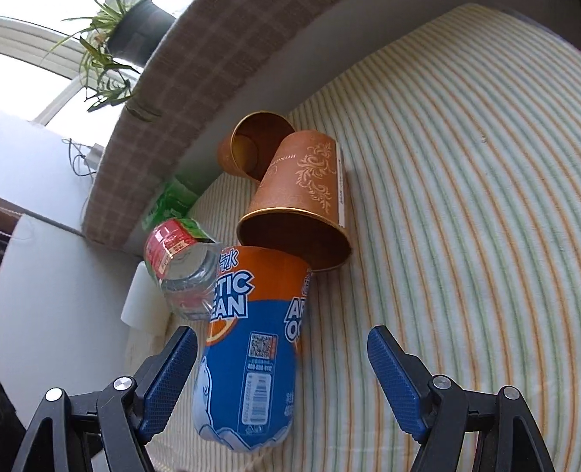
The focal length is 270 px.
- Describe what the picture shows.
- An open black gripper reaches towards a blue and orange drink container on a striped surface, with brown cups, other containers and a potted plant nearby.
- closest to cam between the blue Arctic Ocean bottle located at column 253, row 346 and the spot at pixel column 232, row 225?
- The blue Arctic Ocean bottle located at column 253, row 346
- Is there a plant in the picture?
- Yes, there is a green plant in a dark pot.
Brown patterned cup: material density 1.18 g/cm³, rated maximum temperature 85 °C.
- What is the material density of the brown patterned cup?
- The material density of the brown patterned cup is 1.18 g/cm³.
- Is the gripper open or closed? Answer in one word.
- Open
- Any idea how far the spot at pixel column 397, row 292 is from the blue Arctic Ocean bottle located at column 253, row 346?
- Roughly 3.3 inches
